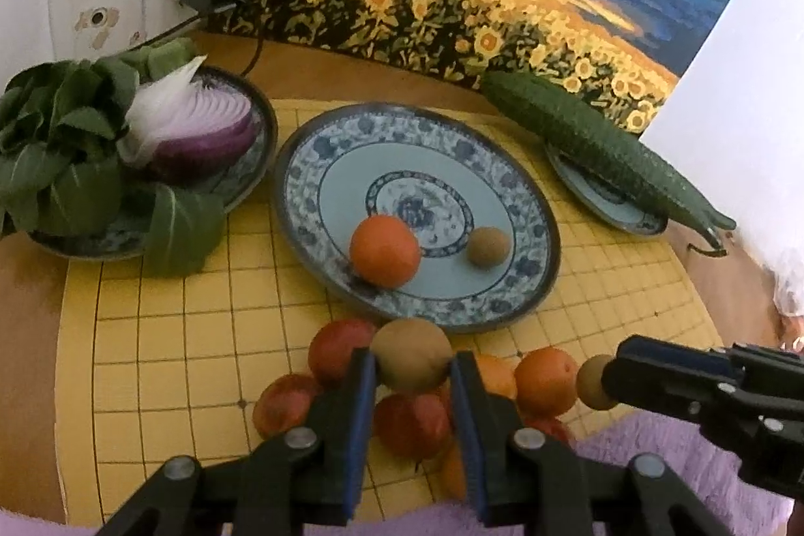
Operator: Does the brown kiwi span more than 40 mm in width?
Robot: No
Operator: Using the plate at column 608, row 199 as the anchor, say whether the cut red onion is right or left of it in the image.
Robot: left
Operator: To reach the cut red onion, which way would the long cucumber need to slide across the image, right or left?
Robot: left
Operator: relative to the camera, is the long cucumber farther or closer than the cut red onion?
Robot: farther
